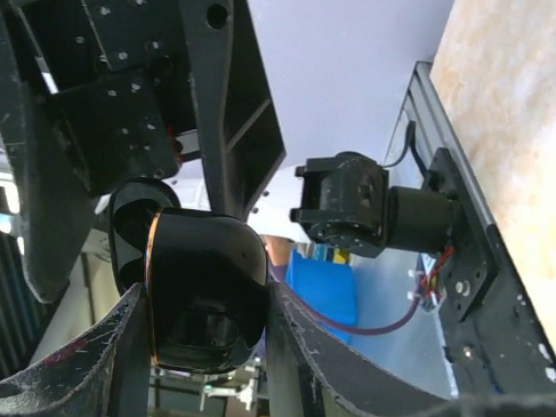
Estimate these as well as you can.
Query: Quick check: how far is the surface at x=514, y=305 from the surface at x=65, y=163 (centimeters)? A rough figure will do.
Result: 33 cm
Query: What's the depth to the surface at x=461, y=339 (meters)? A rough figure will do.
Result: I'd say 0.45 m.
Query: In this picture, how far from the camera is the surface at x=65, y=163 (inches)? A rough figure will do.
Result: The depth is 7 in.
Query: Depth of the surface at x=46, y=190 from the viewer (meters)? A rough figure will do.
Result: It's 0.17 m away.
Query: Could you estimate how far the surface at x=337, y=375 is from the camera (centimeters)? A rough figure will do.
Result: Somewhere near 8 cm.
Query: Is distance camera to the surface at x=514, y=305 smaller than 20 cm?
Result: nope
